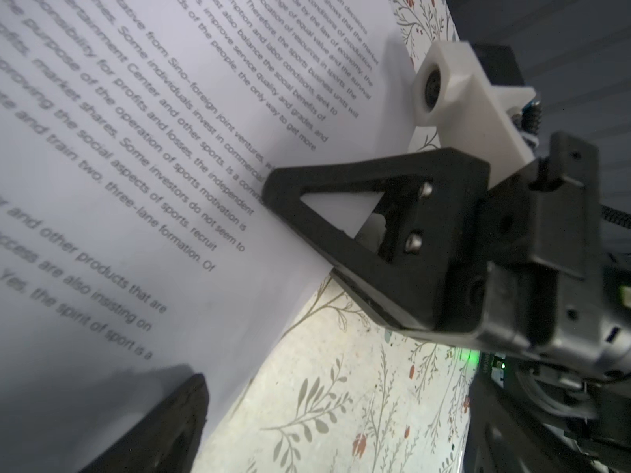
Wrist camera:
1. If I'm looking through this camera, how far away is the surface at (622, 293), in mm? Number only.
87
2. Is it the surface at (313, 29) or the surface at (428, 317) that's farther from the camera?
surface at (313, 29)
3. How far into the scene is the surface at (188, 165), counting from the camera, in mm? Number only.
102
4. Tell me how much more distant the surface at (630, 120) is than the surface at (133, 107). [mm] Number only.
203
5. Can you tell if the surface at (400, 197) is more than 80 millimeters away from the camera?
Yes
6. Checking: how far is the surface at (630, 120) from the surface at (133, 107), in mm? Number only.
504
